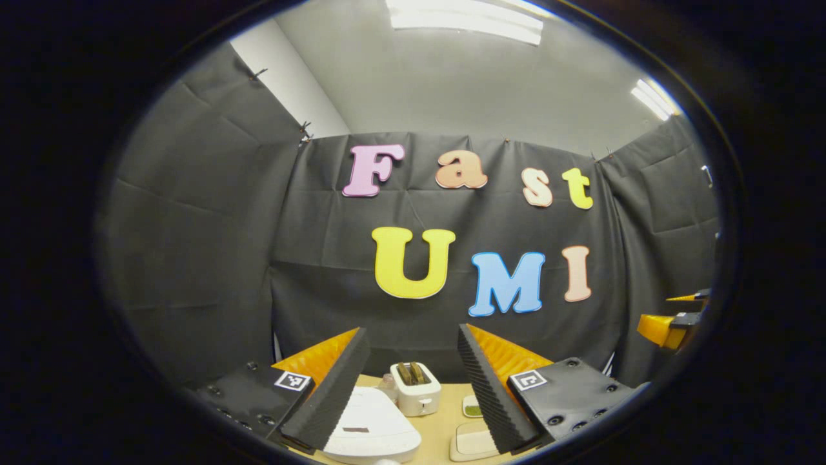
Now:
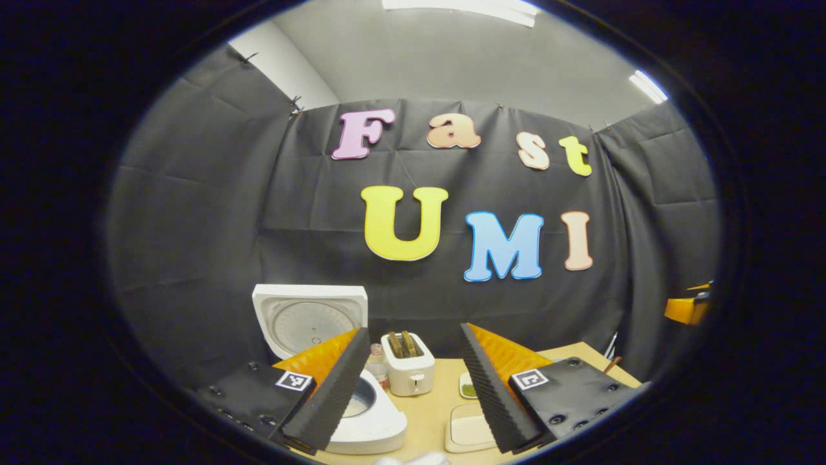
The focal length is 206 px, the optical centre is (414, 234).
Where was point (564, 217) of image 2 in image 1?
[565, 252]
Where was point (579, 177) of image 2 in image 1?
[580, 211]
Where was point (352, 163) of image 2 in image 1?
[362, 200]
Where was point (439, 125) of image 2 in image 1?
[448, 163]
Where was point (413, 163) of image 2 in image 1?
[422, 203]
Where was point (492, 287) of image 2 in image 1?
[494, 321]
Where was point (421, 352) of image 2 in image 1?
[428, 380]
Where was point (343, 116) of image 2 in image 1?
[353, 149]
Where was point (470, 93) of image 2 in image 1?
[477, 122]
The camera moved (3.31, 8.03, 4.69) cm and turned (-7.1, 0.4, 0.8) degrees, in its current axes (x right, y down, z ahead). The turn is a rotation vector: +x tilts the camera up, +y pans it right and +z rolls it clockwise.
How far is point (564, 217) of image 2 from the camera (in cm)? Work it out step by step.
Match in image 1: (565, 252)
Lens distortion: too large to triangulate
Depth ≈ 78.5 cm
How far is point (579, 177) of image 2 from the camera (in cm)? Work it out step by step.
Match in image 1: (580, 211)
Lens distortion: too large to triangulate
Depth ≈ 80.1 cm
